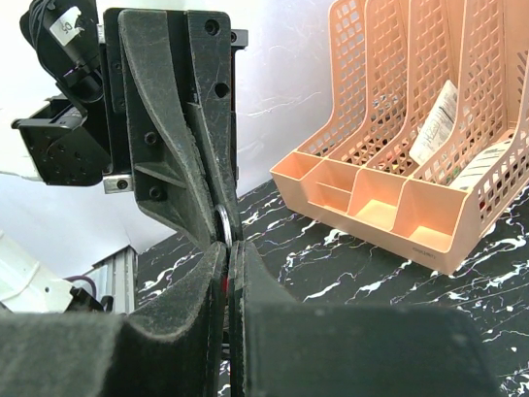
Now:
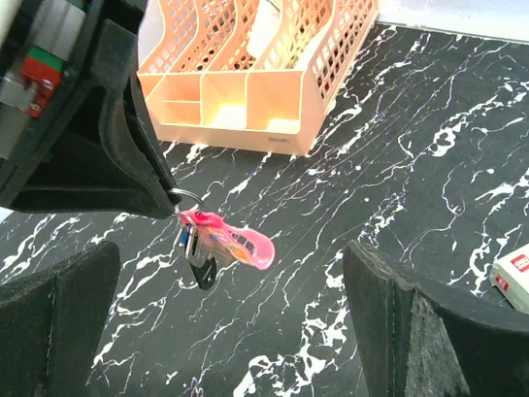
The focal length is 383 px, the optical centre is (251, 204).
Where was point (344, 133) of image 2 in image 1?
[499, 264]
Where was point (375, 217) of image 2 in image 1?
[521, 374]
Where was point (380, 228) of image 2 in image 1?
[526, 390]
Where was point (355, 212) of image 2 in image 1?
[497, 358]
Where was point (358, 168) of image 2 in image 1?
[510, 309]
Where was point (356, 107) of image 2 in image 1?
[520, 238]
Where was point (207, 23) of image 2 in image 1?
[374, 117]
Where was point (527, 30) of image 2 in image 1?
out of view
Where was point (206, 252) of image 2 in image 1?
hidden
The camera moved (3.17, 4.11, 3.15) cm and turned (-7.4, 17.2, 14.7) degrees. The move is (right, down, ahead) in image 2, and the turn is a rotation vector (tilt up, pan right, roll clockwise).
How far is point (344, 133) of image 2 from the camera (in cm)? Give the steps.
In image 1: (499, 264)
Lens distortion: small
Corrected for the turn = (499, 264) rotated by (7.4, -17.2, -14.7) degrees = (359, 167)
Parallax in y = 167 - 133 = 34 px
Pixels from centre = 167 - 204 = -37 px
Depth = (focal length × move down - pixels from centre × move ahead) / parallax = (383 × 4.11 - (-37) × 3.15) / 34 = (1574.13 - (-116.55)) / 34 = 1690.68 / 34 = 49.7 cm
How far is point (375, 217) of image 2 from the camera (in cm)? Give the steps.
In image 1: (521, 374)
Lens distortion: small
Corrected for the turn = (521, 374) rotated by (7.4, -17.2, -14.7) degrees = (391, 251)
Parallax in y = 251 - 217 = 34 px
Pixels from centre = 251 - 204 = 47 px
Depth = (focal length × move down - pixels from centre × move ahead) / parallax = (383 × 4.11 - 47 × 3.15) / 34 = (1574.13 - 148.05) / 34 = 1426.08 / 34 = 41.9 cm
